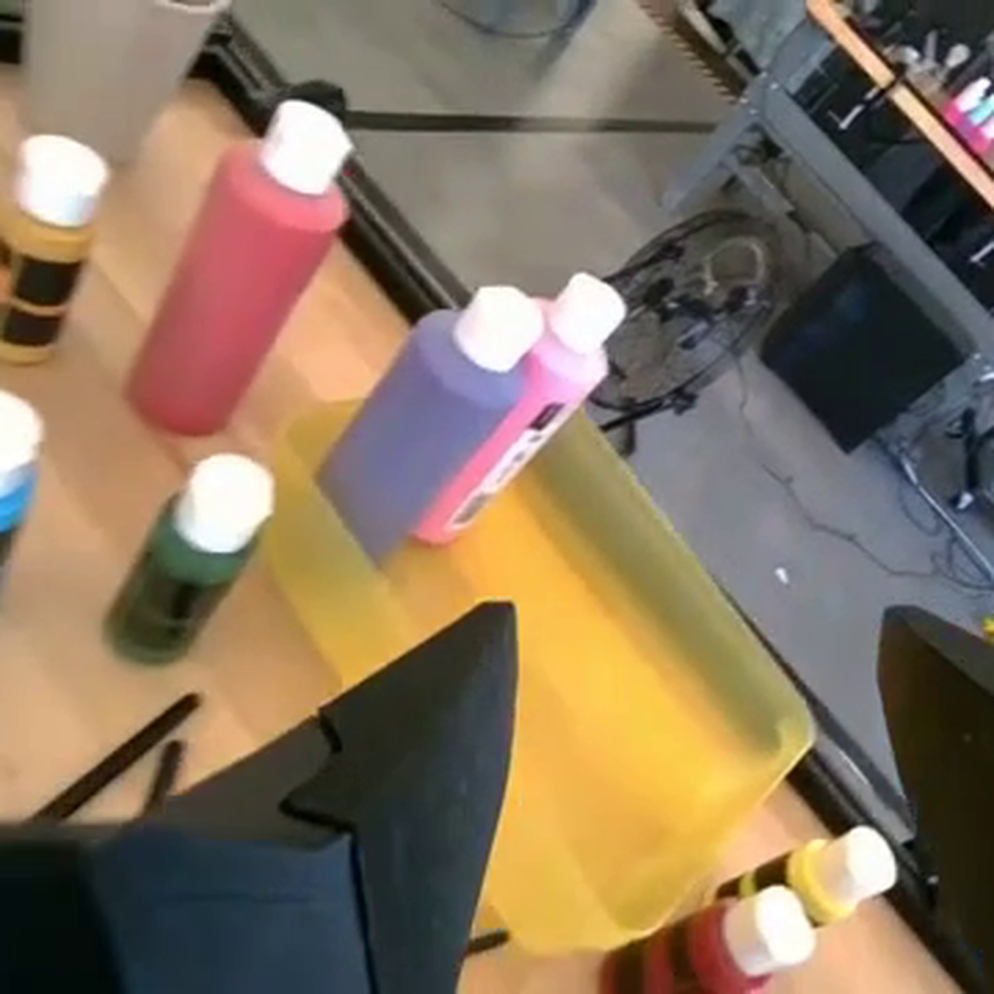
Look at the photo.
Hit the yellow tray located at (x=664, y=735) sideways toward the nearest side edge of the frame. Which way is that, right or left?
right
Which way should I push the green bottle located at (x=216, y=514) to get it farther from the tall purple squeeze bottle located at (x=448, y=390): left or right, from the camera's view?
left
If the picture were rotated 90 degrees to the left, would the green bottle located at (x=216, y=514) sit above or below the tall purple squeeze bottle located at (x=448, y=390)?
below
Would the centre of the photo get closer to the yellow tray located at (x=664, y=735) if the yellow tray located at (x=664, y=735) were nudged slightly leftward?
yes
